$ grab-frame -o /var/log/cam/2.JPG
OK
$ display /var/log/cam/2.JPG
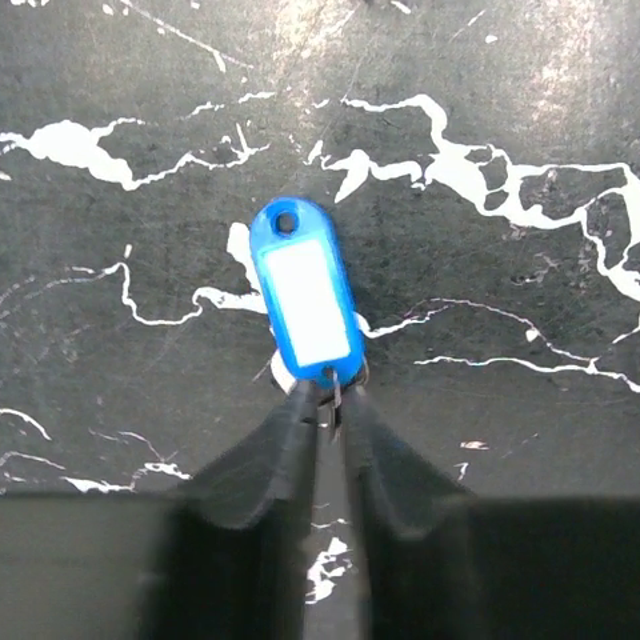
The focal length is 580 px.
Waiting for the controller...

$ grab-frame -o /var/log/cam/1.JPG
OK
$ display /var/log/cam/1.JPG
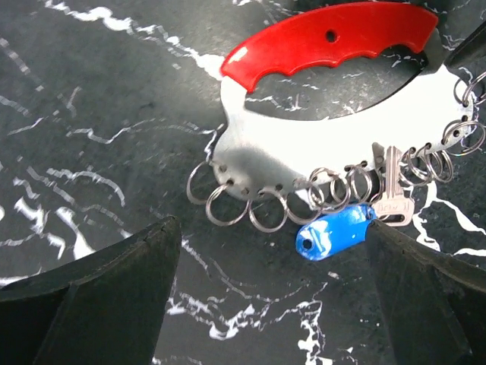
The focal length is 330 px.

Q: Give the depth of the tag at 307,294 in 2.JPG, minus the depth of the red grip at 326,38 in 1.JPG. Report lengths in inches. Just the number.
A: -1.1
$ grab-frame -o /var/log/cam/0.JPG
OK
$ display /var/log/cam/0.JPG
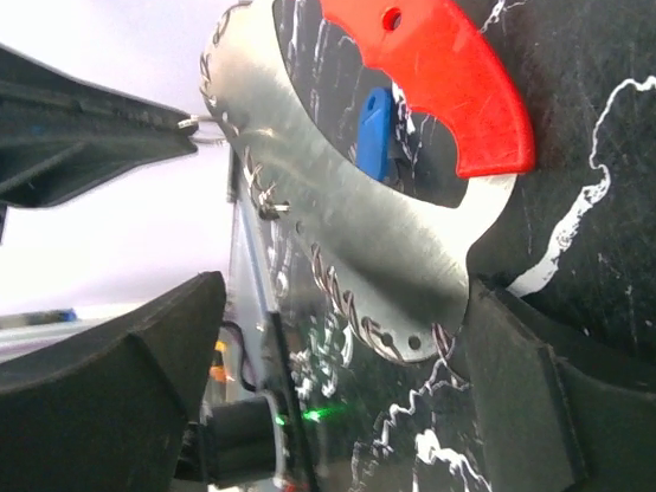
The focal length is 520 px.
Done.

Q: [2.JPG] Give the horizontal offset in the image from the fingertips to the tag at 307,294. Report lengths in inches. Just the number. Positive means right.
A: -0.2
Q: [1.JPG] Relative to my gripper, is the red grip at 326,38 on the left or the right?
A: right
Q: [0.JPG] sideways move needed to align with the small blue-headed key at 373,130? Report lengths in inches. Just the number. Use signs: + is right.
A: +0.5
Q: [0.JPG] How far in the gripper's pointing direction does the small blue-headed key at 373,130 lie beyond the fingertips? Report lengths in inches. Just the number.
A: 3.1
